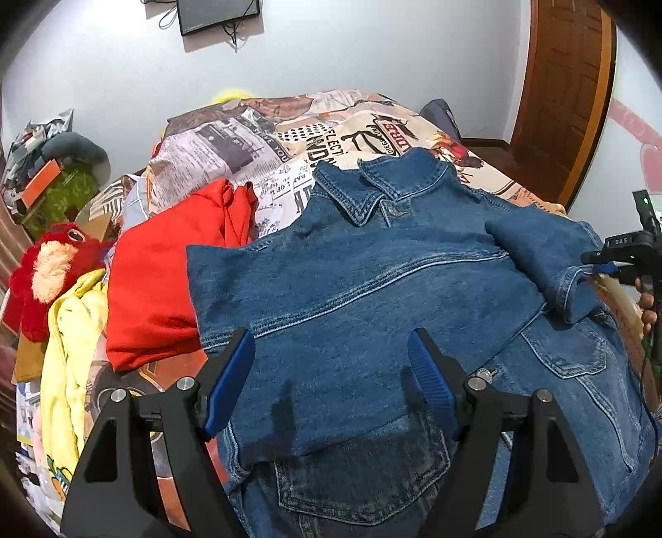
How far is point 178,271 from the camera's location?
0.874 ft

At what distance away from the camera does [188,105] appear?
3.236ft

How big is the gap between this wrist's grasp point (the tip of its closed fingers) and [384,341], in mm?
66

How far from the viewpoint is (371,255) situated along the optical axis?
0.237 meters

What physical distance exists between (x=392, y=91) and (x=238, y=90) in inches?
34.65

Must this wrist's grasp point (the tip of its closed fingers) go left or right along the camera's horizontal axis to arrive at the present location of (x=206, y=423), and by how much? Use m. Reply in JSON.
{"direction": "left", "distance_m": 0.037}

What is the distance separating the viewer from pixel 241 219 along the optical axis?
1.025 ft

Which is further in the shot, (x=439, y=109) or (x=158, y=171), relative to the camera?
(x=439, y=109)

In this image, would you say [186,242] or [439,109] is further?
[439,109]

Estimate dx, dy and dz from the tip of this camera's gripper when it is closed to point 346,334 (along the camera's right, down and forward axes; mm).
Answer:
(11, 17, 59)

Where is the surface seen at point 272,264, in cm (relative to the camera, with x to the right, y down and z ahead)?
(-5.8, -0.3, 24.3)

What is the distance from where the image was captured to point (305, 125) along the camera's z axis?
1.793 feet

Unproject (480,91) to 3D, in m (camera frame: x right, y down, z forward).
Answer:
(1.074, -1.266, 1.262)

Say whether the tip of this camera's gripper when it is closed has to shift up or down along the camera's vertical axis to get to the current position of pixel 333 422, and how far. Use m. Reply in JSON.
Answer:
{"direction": "down", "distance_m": 0.066}

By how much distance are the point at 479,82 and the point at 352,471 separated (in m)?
2.068

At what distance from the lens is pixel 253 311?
20.6 cm

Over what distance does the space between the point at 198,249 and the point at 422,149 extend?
0.317m

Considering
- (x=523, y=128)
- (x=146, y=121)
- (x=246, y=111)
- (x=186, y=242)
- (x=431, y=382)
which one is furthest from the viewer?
(x=523, y=128)

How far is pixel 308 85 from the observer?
1110 mm

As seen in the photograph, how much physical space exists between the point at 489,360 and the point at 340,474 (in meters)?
0.136

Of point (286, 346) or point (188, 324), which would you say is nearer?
point (286, 346)

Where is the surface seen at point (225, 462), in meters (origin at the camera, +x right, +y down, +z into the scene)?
(-0.075, 0.137, 0.128)

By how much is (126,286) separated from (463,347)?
377 mm

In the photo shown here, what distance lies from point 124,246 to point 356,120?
522mm

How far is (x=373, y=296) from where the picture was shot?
0.683ft

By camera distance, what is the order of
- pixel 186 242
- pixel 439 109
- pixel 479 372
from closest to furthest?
pixel 479 372
pixel 186 242
pixel 439 109

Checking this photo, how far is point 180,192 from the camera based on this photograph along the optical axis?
0.414m
